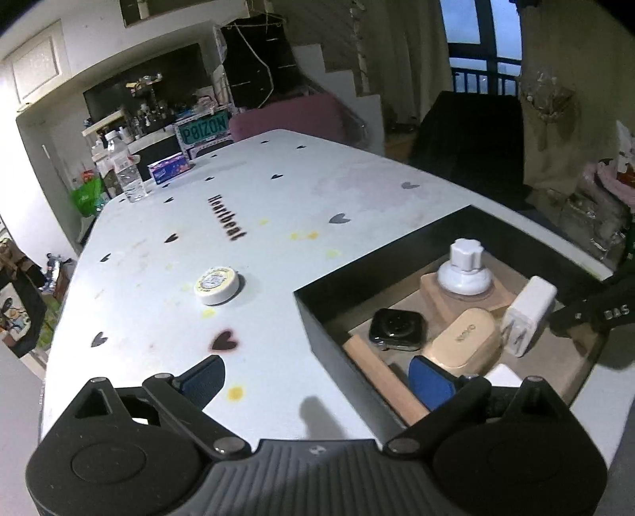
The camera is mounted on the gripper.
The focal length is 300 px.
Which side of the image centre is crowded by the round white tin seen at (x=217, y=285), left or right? Left.
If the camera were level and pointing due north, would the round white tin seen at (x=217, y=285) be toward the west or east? West.
